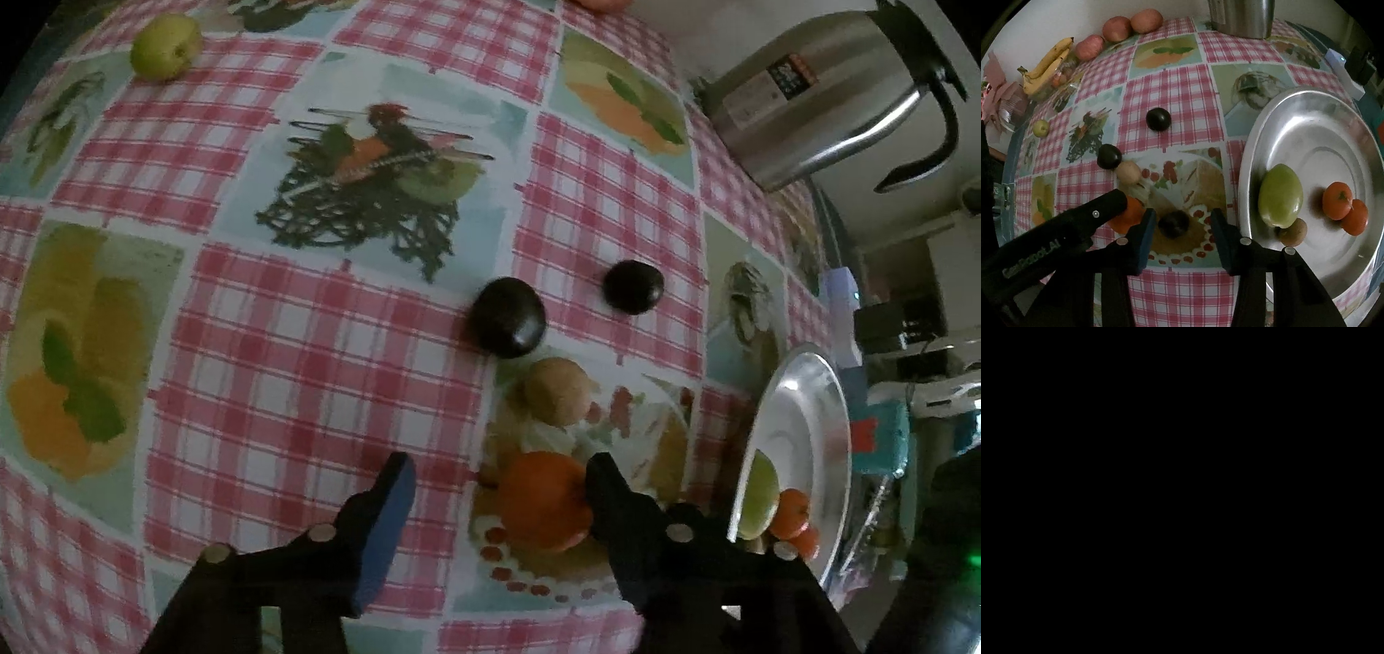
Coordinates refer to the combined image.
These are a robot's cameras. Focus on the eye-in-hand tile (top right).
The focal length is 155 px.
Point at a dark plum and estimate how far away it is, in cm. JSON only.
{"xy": [1174, 224], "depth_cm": 11.8}
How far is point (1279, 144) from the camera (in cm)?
12.8
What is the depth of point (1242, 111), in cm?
14.8
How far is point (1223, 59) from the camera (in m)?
0.170
